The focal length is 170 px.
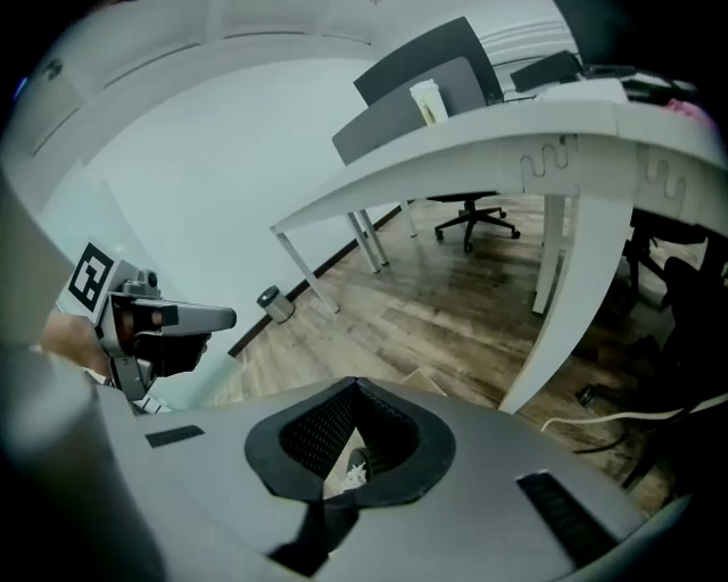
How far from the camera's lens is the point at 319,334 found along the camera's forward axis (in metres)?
1.174

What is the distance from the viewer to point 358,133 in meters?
0.681

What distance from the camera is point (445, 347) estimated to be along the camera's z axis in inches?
28.30

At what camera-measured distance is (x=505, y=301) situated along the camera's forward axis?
0.715m

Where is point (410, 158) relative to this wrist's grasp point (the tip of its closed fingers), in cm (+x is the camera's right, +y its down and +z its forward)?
(5.5, -18.4, 3.5)

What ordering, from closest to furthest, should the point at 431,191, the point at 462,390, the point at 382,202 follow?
the point at 431,191
the point at 382,202
the point at 462,390

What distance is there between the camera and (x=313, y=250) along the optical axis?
1822mm

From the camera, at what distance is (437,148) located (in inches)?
4.62

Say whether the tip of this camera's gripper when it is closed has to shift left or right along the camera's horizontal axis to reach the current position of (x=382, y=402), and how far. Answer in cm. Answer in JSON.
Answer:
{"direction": "right", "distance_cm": 1.8}

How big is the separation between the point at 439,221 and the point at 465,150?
1831mm

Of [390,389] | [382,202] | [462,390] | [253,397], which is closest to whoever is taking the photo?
[390,389]

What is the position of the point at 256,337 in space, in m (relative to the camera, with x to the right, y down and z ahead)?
(-1.066, 0.468, 1.564)

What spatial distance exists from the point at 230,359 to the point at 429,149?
178.5 cm

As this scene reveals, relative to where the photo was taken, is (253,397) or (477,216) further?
(477,216)

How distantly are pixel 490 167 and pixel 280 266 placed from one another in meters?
1.780

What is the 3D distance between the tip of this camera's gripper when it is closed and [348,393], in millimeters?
14

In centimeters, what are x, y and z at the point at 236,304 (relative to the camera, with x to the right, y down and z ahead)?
(-119.6, 12.4, 143.0)

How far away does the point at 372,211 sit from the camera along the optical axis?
217.7cm

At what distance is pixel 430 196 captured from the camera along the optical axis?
0.181 metres

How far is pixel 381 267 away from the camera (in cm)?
147.1

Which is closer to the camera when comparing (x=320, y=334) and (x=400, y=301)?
(x=400, y=301)

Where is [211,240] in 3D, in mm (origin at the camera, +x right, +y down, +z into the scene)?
(-1309, -443, 1185)

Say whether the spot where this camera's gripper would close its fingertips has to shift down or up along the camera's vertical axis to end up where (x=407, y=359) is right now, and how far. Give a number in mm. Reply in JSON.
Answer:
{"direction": "down", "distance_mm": 269}

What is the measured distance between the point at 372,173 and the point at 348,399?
231 millimetres

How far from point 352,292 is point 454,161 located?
1.272 m

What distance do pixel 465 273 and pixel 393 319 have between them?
0.548 metres

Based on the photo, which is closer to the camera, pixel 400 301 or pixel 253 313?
pixel 400 301
